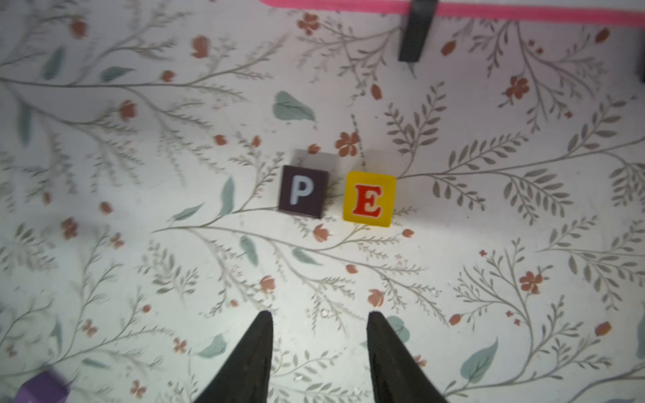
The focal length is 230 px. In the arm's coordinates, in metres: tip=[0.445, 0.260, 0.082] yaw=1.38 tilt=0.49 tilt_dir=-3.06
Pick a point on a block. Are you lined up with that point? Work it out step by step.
Block: pixel (370, 189)
Spot straight below the gripper: (334, 276)
Offset right in the image: about 0.024 m
Offset up in the image: about 0.057 m
Image right, in the arm's axes = (cos(yaw), sin(yaw)) = (cos(1.38), sin(1.38)) = (0.190, 0.982)
Image up, in the arm's axes = (-sin(yaw), cos(yaw)) = (-0.982, 0.190)
Move = offset right * image right + offset up * image up = 0.024 * (0.190, 0.982) + 0.057 * (-0.982, 0.190) = (-0.051, 0.034) m
New position = tip + move = (0.445, 0.260) + (-0.051, 0.034) = (0.394, 0.294) m
Distance to move = sqrt((-0.051)^2 + 0.034^2) = 0.061 m
Lined up (within 0.02 m)? 0.061 >= 0.02, so no
